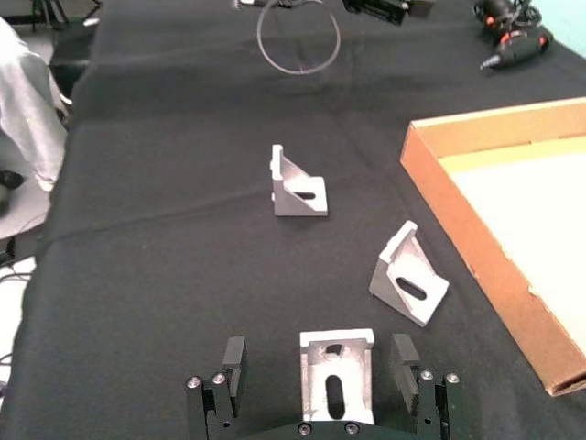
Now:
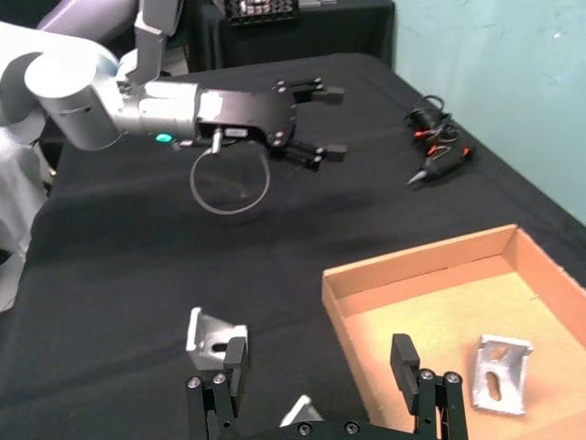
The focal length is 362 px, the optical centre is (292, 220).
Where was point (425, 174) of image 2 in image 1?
[499, 59]
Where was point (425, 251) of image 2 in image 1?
[517, 114]
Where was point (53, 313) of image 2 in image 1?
[111, 162]
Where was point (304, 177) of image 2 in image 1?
[368, 59]
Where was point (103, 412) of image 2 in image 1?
[178, 247]
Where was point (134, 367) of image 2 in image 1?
[205, 210]
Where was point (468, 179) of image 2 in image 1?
[543, 70]
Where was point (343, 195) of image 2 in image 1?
[410, 77]
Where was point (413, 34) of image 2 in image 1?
out of view
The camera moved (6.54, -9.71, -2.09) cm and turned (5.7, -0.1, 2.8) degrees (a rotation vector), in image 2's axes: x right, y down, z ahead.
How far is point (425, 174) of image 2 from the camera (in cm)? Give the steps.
In image 1: (499, 59)
Lens distortion: small
With the camera's turn undone = (499, 59) rotated by (-5.7, 0.1, -2.8) degrees = (485, 91)
Disparity in y = 91 - 174 = -83 px
Pixels from centre = 91 - 220 = -129 px
Depth = (focal length * move down - pixels from centre * move ahead) / disparity = (362 * (-9.71) - (-129) * (-2.09)) / (-83) = (-3515.02 - 269.61) / (-83) = -3784.63 / (-83) = 45.6 cm
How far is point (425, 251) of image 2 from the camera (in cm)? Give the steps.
In image 1: (517, 114)
Lens distortion: small
With the camera's turn undone = (517, 114) rotated by (-5.7, 0.1, -2.8) degrees = (508, 142)
Disparity in y = 142 - 251 = -109 px
Pixels from centre = 142 - 220 = -78 px
Depth = (focal length * move down - pixels from centre * move ahead) / disparity = (362 * (-9.71) - (-78) * (-2.09)) / (-109) = (-3515.02 - 163.02) / (-109) = -3678.04 / (-109) = 33.7 cm
